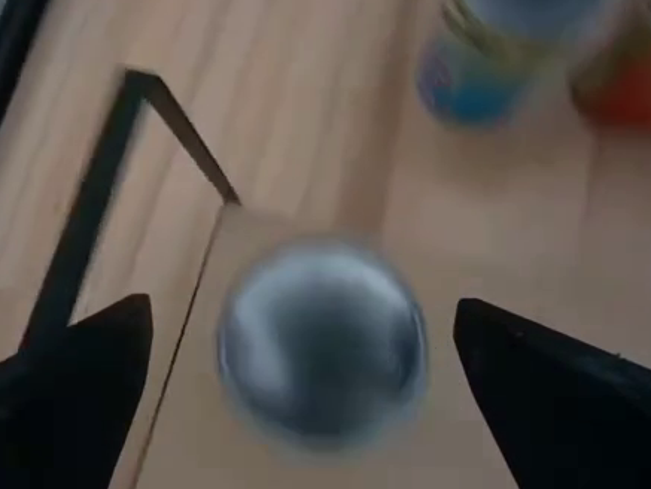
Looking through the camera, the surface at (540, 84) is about 306 mm away.
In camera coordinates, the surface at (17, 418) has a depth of 53 mm.
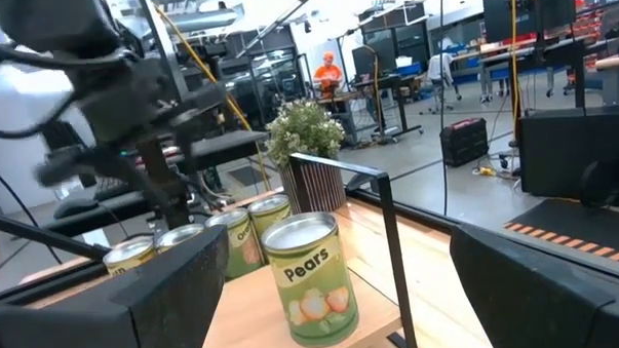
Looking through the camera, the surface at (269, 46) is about 4758 mm away.
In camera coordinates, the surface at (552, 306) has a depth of 66 mm.
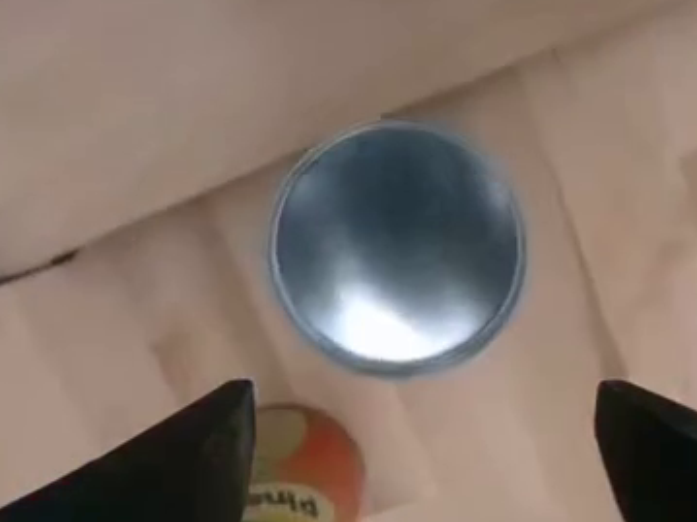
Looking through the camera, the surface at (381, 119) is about 216 mm away.
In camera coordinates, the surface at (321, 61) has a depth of 210 mm.
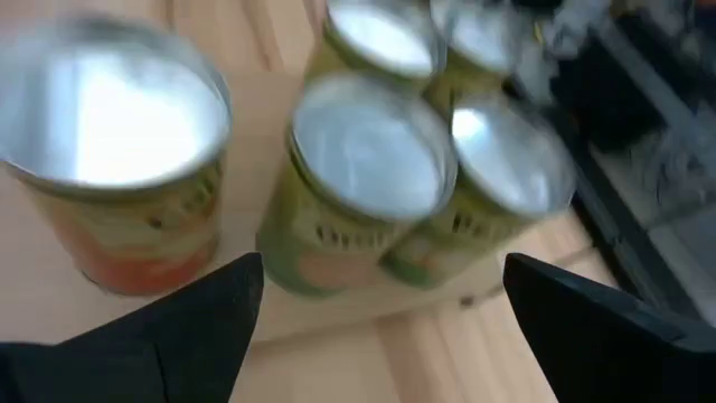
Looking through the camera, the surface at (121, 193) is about 103 mm away.
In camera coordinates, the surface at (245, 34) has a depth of 355 mm.
